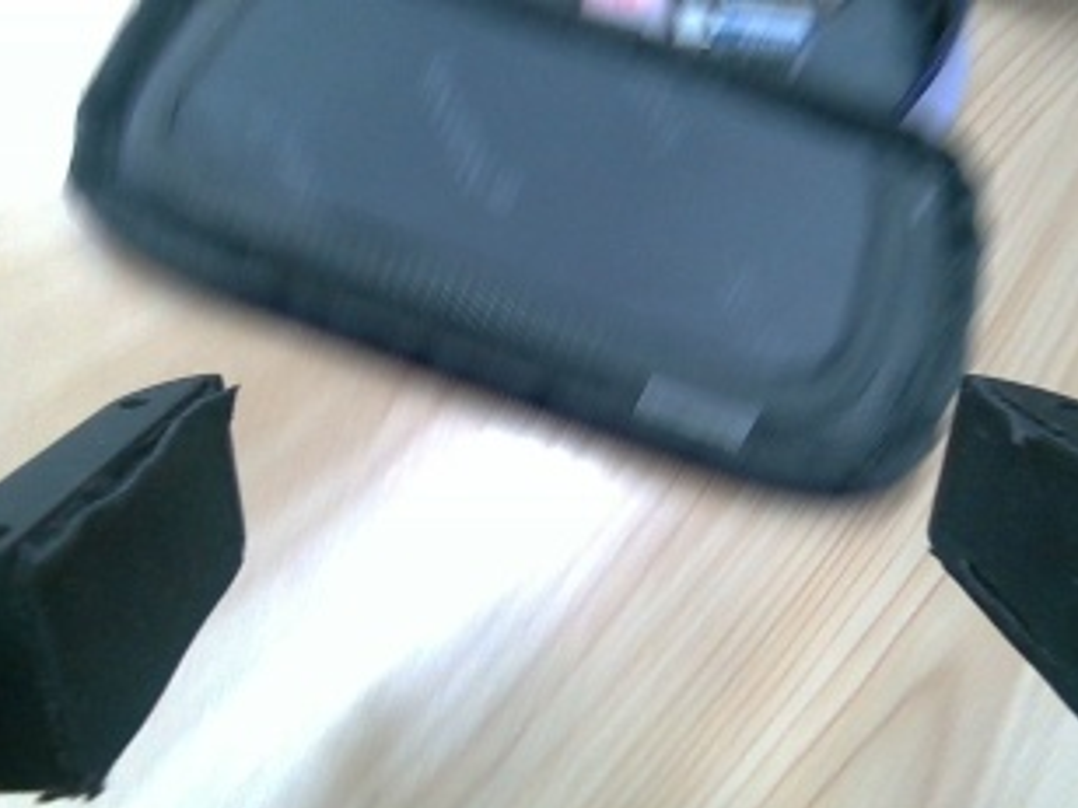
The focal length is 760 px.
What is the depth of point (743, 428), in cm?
16.3
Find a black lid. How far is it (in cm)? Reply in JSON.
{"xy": [533, 225], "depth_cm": 18.0}
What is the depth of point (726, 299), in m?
0.174
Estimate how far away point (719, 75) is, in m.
0.196
